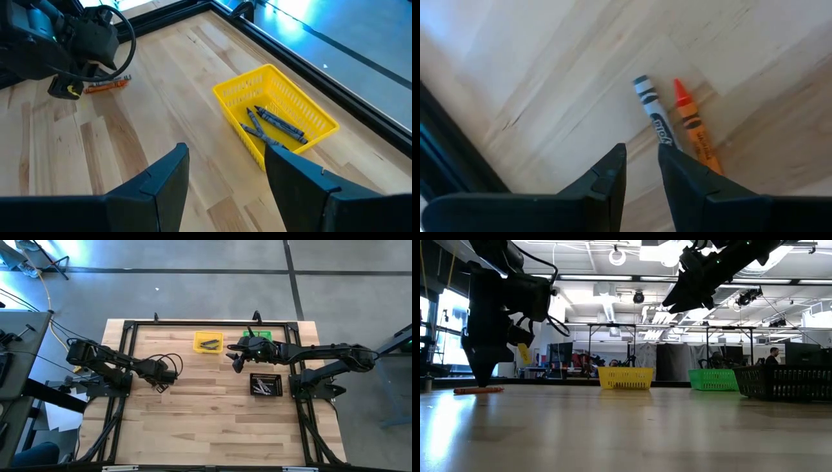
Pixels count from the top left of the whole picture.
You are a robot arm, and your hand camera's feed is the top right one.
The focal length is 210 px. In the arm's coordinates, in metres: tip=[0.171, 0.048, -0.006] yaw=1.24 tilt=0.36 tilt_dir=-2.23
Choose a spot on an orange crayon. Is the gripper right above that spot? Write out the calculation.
Orange crayon: pixel (693, 129)
Spot straight below the gripper: (651, 147)
Gap right in the image ≈ 0.023 m
Gap up in the image ≈ 0.014 m
Image right, in the arm's axes = (cos(yaw), sin(yaw)) = (cos(1.24), sin(1.24)) = (0.325, 0.946)
Image up, in the arm's axes = (-sin(yaw), cos(yaw)) = (-0.946, 0.325)
Move = gap right × image right + gap up × image up = 0.023 × (0.325, 0.946) + 0.014 × (-0.946, 0.325) = (-0.006, 0.026) m
Goal = tip + move = (0.171, 0.048) + (-0.006, 0.026) = (0.165, 0.074) m
Distance to move = √((-0.006)² + 0.026²) = 0.027 m
Lined up (within 0.02 m)? 0.027 ≥ 0.02, so no
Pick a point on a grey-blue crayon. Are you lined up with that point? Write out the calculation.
Grey-blue crayon: pixel (664, 137)
Spot straight below the gripper: (651, 147)
Gap right in the image ≈ 0.008 m
Gap up in the image ≈ 0.009 m
Image right, in the arm's axes = (cos(yaw), sin(yaw)) = (cos(1.24), sin(1.24)) = (0.325, 0.946)
Image up, in the arm's axes = (-sin(yaw), cos(yaw)) = (-0.946, 0.325)
Move = gap right × image right + gap up × image up = 0.008 × (0.325, 0.946) + 0.009 × (-0.946, 0.325) = (-0.006, 0.010) m
Goal = tip + move = (0.171, 0.048) + (-0.006, 0.010) = (0.165, 0.058) m
Distance to move = √((-0.006)² + 0.010²) = 0.012 m
Lined up (within 0.02 m)? 0.012 < 0.02, so yes
